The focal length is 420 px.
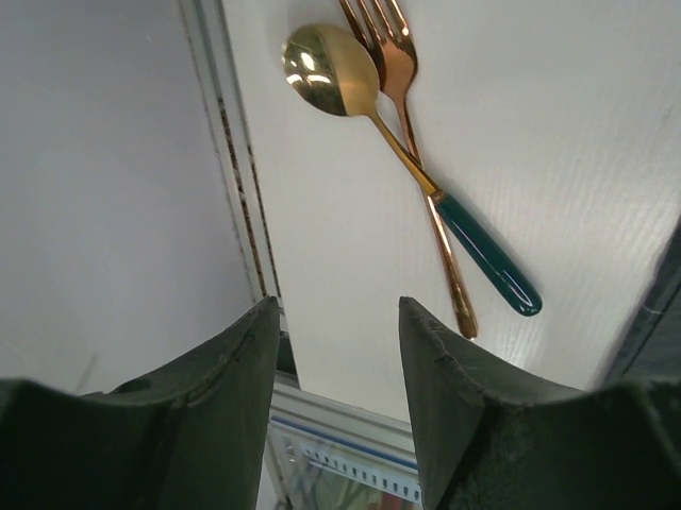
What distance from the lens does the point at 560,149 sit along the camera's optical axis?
0.598 ft

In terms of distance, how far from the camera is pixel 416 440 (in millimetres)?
116

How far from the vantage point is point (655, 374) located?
0.222 meters

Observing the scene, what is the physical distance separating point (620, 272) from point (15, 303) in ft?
0.992

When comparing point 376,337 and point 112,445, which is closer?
point 112,445

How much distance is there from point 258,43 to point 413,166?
100 mm

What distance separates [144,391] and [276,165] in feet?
0.637

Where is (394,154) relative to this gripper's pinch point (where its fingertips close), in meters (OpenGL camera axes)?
(0.028, 0.071, -0.065)

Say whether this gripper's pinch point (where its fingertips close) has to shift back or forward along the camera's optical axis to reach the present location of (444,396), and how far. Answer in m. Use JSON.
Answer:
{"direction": "back", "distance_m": 0.065}

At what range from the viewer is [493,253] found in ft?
0.715

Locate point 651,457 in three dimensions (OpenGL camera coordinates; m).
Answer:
(0.025, -0.016, -0.033)

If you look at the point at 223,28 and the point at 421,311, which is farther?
the point at 223,28

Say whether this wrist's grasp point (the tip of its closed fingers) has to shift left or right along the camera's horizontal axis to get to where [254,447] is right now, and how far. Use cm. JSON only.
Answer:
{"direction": "left", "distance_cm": 2.1}

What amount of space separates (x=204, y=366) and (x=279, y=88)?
17.2 centimetres

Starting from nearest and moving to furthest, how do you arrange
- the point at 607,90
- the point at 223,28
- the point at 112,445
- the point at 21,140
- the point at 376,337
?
the point at 112,445
the point at 607,90
the point at 21,140
the point at 223,28
the point at 376,337

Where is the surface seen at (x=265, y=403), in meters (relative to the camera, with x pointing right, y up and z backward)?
(-0.023, -0.043, -0.121)

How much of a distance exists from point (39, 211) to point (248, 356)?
176 millimetres

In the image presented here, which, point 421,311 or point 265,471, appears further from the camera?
point 265,471

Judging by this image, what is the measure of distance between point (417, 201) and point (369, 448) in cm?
27.1

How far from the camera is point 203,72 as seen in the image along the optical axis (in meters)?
0.281

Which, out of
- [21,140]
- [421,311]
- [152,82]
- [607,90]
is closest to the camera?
[421,311]

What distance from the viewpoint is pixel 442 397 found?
86 mm

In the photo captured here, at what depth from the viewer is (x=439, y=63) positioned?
0.181 m

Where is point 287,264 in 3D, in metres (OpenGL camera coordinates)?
(-0.039, -0.006, -0.292)

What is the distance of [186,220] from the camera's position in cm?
30.7

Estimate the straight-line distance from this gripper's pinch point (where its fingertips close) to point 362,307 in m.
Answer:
0.141

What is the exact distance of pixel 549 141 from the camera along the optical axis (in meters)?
0.182
